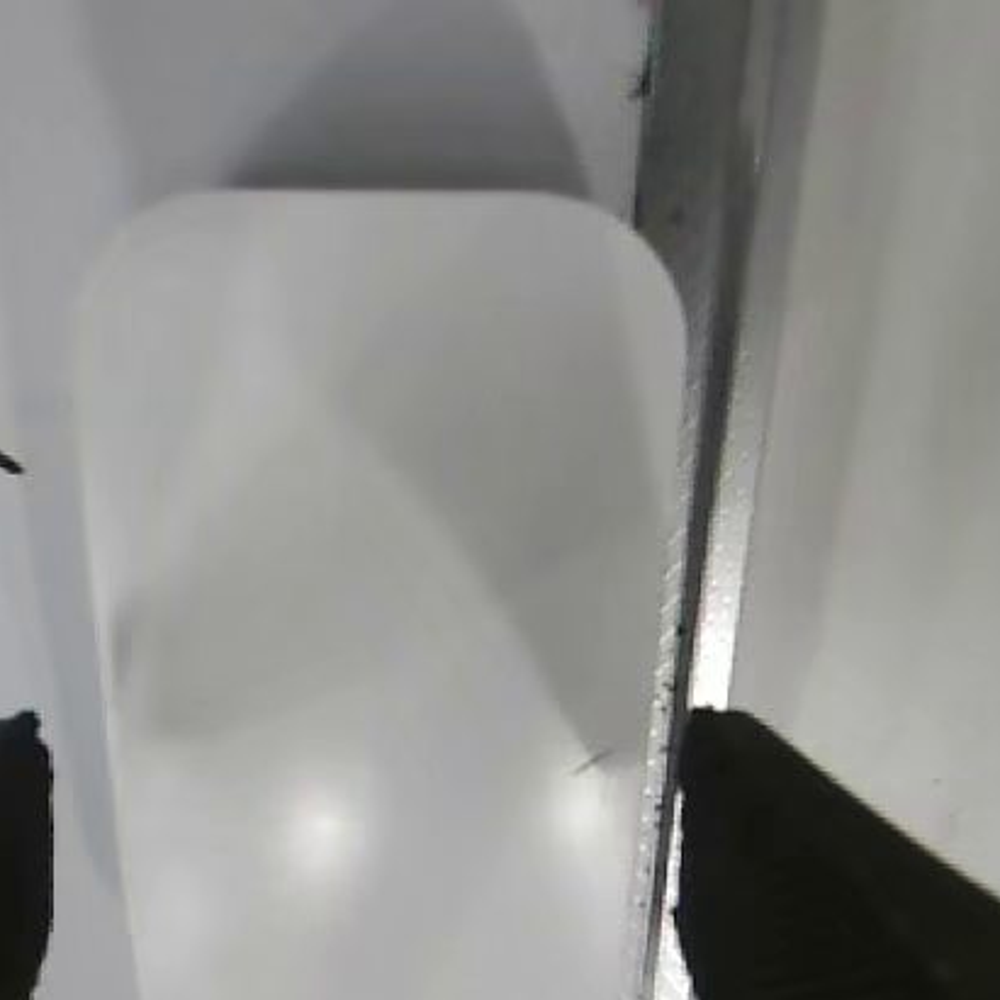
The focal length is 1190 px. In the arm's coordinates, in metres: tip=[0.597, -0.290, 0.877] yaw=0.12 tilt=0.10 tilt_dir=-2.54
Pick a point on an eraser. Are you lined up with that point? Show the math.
Eraser: at (380, 660)
Where the gripper would land: (370, 675)
Gap right in the picture ≈ 0.001 m
Gap up in the picture ≈ 0.002 m
Picture right, in the arm's axes = (cos(yaw), sin(yaw)) = (cos(0.12), sin(0.12)) = (0.993, 0.120)
Picture up, in the arm's axes = (-sin(yaw), cos(yaw)) = (-0.120, 0.993)
Move = gap right × picture right + gap up × picture up = 0.001 × (0.993, 0.120) + 0.002 × (-0.120, 0.993) = (0.001, 0.002) m
New position = tip + move = (0.597, -0.290) + (0.001, 0.002) = (0.598, -0.288) m
Distance to move = √(0.001² + 0.002²) = 0.002 m
Lined up (within 0.02 m)? 0.002 < 0.02, so yes
